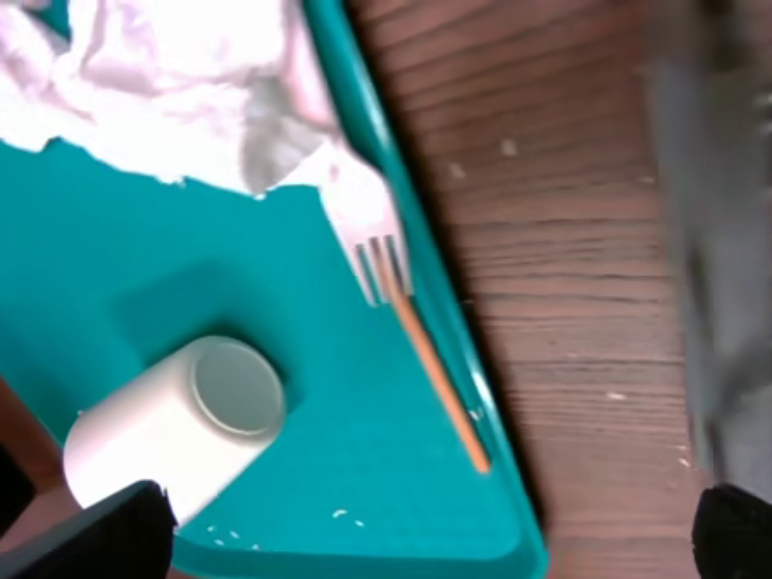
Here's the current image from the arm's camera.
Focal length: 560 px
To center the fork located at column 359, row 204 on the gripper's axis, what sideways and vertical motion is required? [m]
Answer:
Shift it 0.027 metres to the left and 0.021 metres up.
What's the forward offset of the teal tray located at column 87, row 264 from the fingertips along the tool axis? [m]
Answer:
0.191 metres or so.
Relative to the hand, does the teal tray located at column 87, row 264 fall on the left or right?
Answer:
Pretty sure it's left.
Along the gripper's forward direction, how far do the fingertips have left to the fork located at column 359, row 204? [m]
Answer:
About 0.127 metres along the axis.
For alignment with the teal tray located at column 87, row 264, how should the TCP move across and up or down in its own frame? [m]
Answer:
The in-plane displacement from the gripper axis to the teal tray located at column 87, row 264 amounts to 0.176 metres to the left and 0.025 metres down.
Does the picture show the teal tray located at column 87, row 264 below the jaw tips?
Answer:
No.
